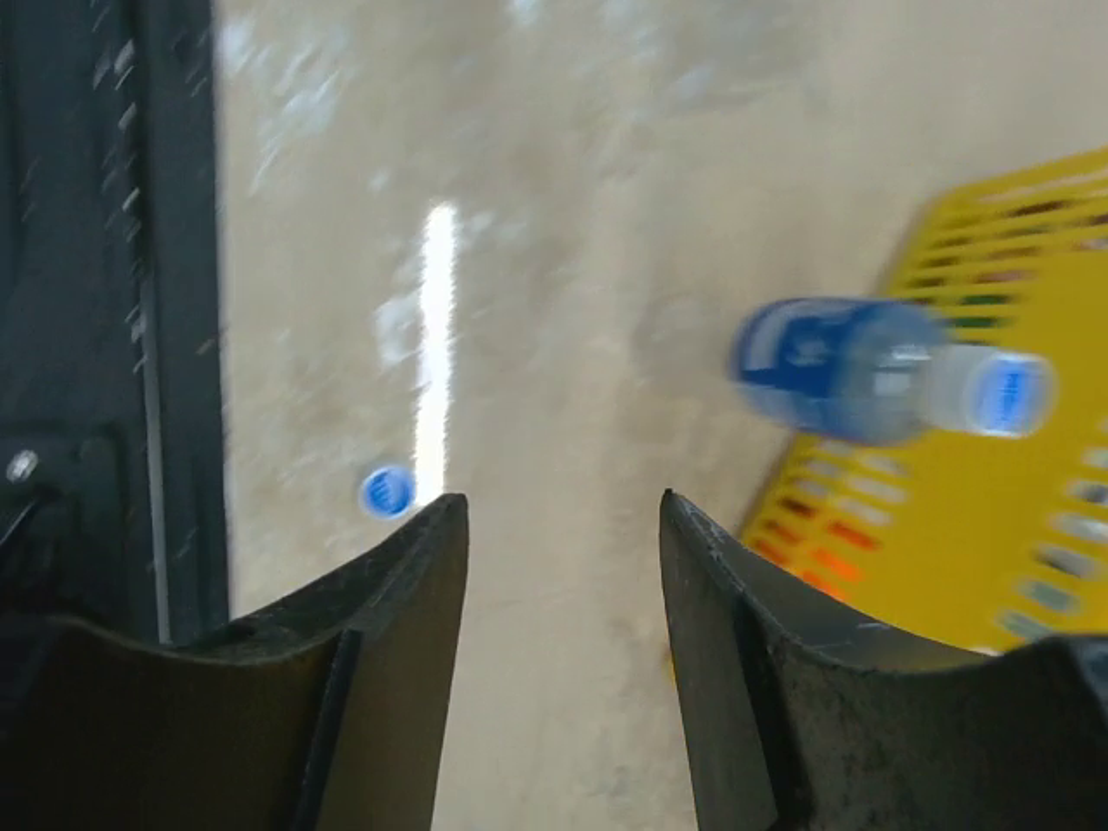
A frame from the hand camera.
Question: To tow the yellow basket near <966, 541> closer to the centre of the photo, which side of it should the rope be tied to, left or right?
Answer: left

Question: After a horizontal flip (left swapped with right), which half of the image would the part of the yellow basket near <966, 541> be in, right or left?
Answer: left

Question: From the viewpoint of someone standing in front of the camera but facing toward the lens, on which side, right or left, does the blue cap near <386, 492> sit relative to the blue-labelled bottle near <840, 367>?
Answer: right

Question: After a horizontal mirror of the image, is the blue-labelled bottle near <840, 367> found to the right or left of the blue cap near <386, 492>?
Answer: left

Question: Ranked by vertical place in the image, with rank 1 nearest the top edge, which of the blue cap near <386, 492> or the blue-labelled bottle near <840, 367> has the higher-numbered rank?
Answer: the blue cap

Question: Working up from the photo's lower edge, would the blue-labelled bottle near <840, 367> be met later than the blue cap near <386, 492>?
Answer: yes

